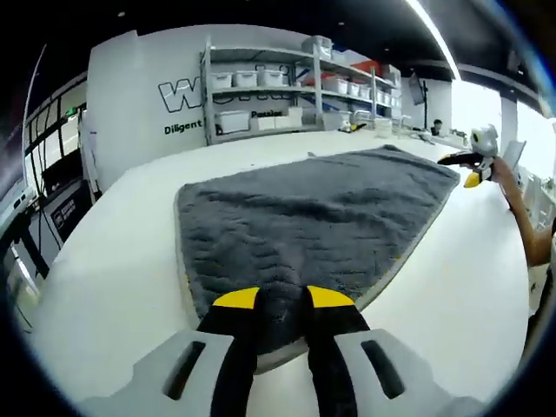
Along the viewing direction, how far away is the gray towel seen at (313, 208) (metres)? Close to 0.217 m.
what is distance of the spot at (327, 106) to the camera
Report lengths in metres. Estimated at 3.164 m.
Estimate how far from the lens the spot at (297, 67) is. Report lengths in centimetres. About 252.0 cm from the camera.
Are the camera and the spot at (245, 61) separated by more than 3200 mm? no
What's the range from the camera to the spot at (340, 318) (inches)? The spot at (340, 318) sits about 2.9 in away.
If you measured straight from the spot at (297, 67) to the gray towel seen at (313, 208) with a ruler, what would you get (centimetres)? I get 337.5 cm.
